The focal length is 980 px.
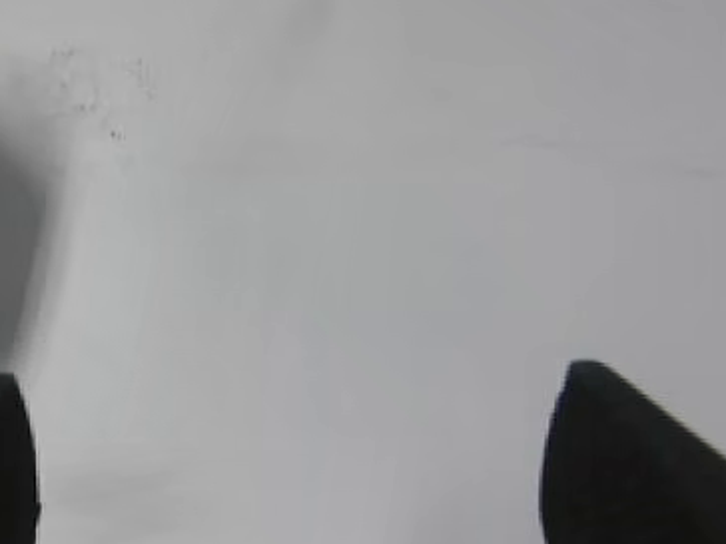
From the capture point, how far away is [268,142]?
0.430 metres

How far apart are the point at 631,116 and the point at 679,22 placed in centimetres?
5.2

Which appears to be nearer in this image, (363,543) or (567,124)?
(363,543)

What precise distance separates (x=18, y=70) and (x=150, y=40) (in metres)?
0.060

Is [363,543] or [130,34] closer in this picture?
[363,543]

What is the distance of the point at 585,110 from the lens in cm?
44.4

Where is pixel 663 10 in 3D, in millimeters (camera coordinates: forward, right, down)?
(457, 137, -120)

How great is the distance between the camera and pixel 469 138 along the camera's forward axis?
43.7 cm

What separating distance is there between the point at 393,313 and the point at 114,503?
0.138 meters

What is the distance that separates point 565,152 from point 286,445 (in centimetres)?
17.7

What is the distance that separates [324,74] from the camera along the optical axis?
0.439 m

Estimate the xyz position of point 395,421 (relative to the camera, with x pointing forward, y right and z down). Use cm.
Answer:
(40.7, 1.3, 6.2)

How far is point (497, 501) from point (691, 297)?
12.0 centimetres

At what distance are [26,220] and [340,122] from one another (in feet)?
0.470

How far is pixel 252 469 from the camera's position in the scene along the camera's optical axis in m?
0.398

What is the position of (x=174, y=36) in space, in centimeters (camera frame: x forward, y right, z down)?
(43.8, -8.6, -10.7)

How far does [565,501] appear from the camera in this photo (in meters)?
0.119

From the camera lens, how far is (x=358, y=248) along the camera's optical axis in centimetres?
42.2

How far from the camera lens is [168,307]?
0.411 metres

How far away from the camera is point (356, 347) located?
41.2 cm
